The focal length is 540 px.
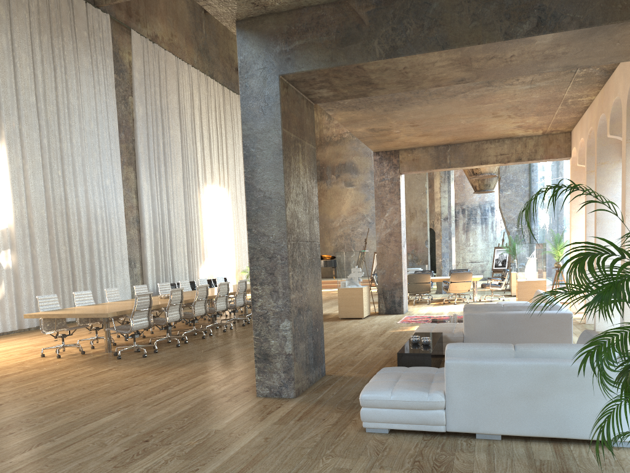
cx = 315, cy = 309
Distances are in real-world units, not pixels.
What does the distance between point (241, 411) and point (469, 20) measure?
4.14 metres

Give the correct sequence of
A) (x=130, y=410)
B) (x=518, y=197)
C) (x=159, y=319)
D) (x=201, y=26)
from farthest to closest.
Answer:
(x=201, y=26) → (x=518, y=197) → (x=159, y=319) → (x=130, y=410)

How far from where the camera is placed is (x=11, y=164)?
40.6ft

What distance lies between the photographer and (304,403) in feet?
17.9

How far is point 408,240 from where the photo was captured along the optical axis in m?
19.6

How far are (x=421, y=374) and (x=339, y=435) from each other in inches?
37.9

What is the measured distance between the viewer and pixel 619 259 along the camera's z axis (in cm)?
304

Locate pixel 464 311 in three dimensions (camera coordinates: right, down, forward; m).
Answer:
(2.06, 0.02, 7.43)

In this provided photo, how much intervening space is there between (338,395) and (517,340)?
113 inches

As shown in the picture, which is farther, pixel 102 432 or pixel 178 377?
pixel 178 377

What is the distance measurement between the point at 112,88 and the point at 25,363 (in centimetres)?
1045

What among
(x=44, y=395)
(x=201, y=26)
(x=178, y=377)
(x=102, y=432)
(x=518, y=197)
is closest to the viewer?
(x=102, y=432)

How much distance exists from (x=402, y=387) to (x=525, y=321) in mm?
3364

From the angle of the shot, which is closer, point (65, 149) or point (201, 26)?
point (65, 149)

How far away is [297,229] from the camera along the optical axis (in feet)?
19.0

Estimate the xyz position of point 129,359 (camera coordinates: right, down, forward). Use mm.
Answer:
(-2897, 775, 8444)

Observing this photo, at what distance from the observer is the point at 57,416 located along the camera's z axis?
5.39 metres

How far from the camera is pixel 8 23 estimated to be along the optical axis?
1239cm

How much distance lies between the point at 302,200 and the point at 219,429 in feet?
8.71

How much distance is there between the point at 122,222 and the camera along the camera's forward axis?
1612 centimetres

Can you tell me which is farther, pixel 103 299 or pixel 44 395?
pixel 103 299

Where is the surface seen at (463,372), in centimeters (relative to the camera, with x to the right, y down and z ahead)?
(115, 49, 417)

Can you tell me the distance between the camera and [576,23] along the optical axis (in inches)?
178
